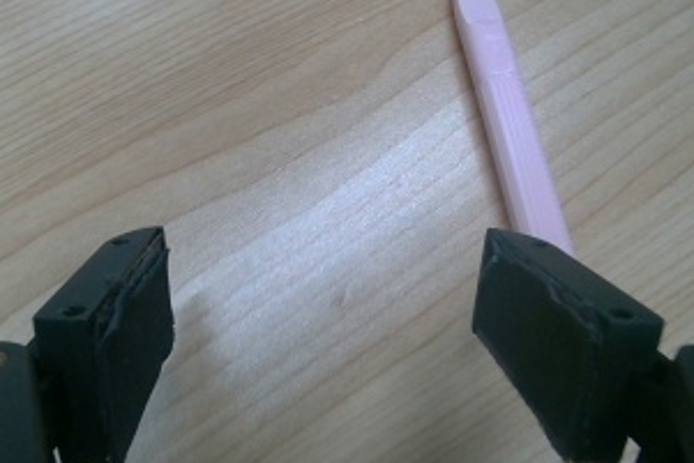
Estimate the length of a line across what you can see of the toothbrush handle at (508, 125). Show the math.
Real span ≈ 1.3 cm
Edge pixels: (487, 132), (533, 118)
Span in pixels = √((533 − 487)² + (132 − 118)²) = 48 px
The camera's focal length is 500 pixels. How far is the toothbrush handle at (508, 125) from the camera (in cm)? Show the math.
Distance = focal length × real span / span in pixels = 500 × 1.3 / 48 = 13.5 cm
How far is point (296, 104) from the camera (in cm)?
14.2
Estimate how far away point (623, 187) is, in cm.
13.7
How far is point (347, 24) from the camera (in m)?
0.149
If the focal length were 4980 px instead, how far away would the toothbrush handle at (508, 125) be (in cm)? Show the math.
Distance = focal length × real span / span in pixels = 4980 × 1.3 / 48 = 134.9 cm
